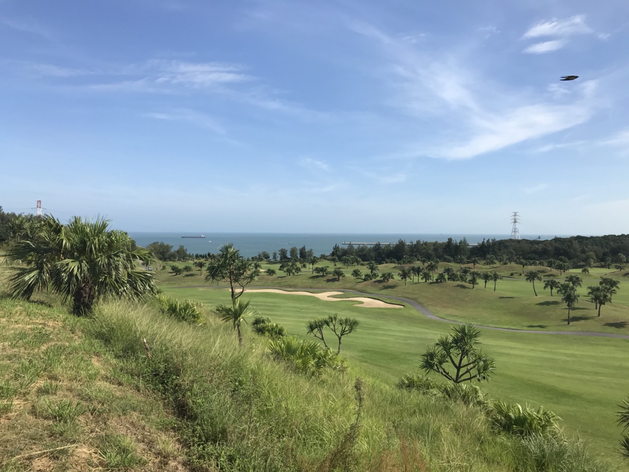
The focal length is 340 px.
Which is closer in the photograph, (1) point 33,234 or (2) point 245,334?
(1) point 33,234

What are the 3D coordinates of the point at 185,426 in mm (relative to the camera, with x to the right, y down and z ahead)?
(-1859, 2757, 4900)

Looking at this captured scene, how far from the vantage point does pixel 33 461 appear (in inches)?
139

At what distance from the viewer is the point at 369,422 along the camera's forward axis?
5.90 m

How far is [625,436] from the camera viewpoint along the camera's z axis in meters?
9.25

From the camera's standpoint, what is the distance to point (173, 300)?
18298 millimetres

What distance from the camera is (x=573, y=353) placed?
94.7ft

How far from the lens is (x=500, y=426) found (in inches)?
351

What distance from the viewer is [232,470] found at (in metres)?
4.17

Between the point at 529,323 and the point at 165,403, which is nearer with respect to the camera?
the point at 165,403

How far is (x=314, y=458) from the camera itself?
15.0ft

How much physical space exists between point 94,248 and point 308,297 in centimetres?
4754

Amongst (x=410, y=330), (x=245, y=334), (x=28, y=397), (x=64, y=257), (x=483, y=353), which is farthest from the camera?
(x=410, y=330)

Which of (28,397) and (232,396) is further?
(232,396)

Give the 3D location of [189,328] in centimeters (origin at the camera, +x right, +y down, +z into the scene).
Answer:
(-402, 300, 1094)

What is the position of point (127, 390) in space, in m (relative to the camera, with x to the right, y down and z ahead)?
(-3.00, 2.49, 5.46)

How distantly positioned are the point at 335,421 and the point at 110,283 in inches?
375

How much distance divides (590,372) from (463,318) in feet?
79.3

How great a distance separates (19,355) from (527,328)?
1897 inches

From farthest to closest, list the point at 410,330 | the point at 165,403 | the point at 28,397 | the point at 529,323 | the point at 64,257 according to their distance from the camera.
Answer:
1. the point at 529,323
2. the point at 410,330
3. the point at 64,257
4. the point at 165,403
5. the point at 28,397

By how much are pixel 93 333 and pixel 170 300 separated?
1102cm

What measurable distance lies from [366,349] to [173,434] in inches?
959

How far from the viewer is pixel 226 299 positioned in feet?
154
